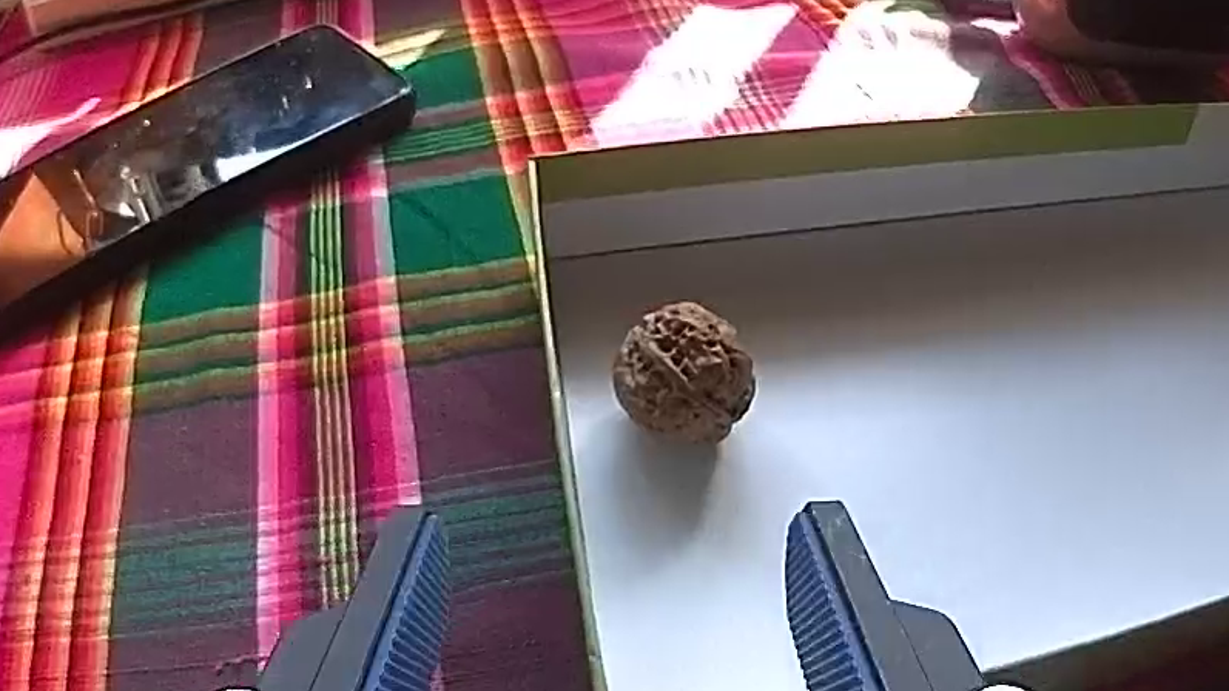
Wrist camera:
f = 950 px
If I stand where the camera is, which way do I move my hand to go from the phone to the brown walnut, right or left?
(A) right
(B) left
A

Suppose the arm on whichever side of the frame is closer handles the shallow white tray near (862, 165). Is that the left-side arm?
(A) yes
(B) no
B

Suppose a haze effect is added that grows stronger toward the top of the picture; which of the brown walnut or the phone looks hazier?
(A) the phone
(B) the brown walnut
A

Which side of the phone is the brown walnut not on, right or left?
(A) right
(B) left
B

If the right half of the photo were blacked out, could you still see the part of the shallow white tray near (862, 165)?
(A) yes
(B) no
B

